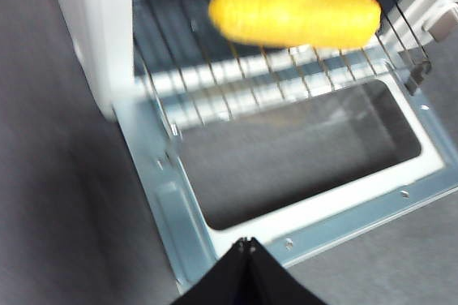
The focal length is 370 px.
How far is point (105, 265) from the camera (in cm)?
27.7
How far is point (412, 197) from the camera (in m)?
0.321
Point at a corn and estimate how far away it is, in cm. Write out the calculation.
Pixel: (279, 13)
Opposite edges: (208, 12), (379, 17)
Size in pixels = √((379 - 208)² + (17 - 12)²) = 171 px
Physical size ≈ 12.6 cm
Depth = focal length · physical size / size in pixels = 370 · 12.6 / 171 = 27.3 cm
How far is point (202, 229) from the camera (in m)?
0.281
